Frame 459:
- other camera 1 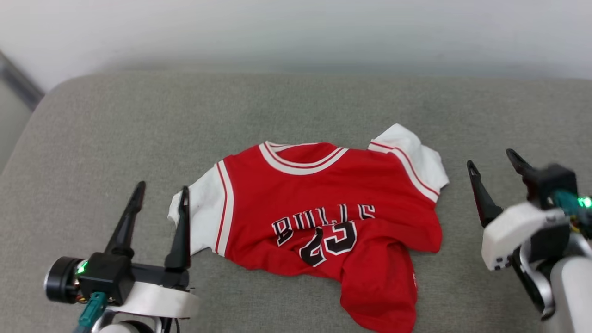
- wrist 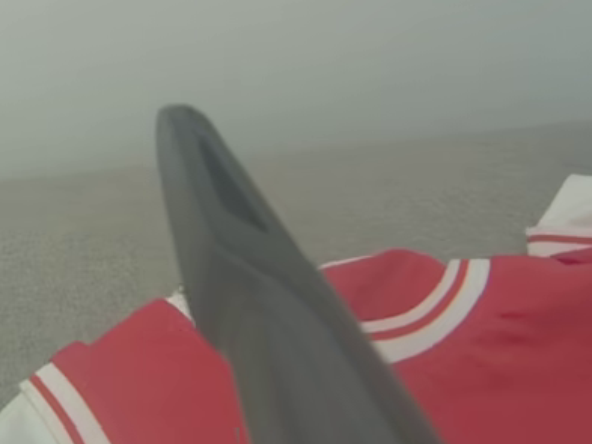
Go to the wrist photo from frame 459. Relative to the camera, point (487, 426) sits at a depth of 12.6 inches.
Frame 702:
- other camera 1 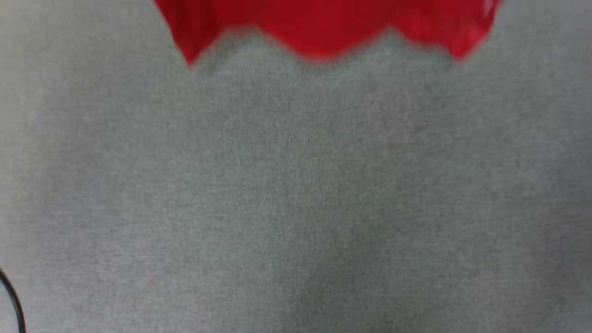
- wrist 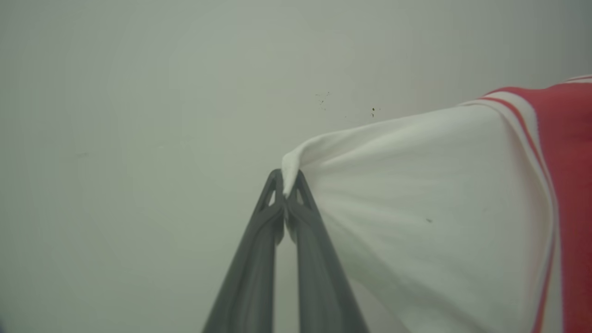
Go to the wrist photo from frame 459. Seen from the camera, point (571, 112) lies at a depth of 32.3 inches.
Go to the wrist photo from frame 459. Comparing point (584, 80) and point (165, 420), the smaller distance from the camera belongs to point (165, 420).
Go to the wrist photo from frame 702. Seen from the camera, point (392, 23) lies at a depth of 17.6 inches.
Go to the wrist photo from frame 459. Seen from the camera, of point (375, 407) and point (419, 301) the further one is point (419, 301).
